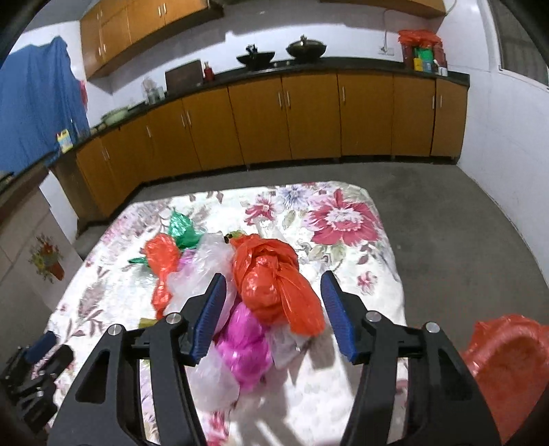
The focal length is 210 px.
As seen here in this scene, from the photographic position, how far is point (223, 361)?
0.121m

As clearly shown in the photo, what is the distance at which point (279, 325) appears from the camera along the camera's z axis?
0.139 m

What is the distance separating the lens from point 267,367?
12.7 cm

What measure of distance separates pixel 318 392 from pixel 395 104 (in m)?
1.634

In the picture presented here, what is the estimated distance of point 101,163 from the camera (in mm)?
1286

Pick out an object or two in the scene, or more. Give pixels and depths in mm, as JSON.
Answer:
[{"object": "pink bag", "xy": [247, 339], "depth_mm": 137}, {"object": "orange bag", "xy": [271, 281], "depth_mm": 142}]

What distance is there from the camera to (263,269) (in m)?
0.149

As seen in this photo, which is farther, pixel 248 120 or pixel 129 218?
pixel 248 120

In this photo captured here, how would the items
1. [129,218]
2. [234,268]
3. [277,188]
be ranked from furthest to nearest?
1. [129,218]
2. [277,188]
3. [234,268]

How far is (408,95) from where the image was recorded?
1077mm

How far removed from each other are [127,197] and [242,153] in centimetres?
119.2

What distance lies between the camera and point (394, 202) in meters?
1.090

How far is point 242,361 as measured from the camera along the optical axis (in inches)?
4.91

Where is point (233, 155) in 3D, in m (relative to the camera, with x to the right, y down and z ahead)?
(-0.317, -0.521, 1.570)

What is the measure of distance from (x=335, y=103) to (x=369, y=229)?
1294 mm

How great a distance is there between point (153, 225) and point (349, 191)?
362 millimetres

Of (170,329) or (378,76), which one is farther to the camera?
(378,76)

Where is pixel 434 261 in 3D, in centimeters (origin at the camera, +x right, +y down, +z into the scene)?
(72.1, 17.2, 74.0)
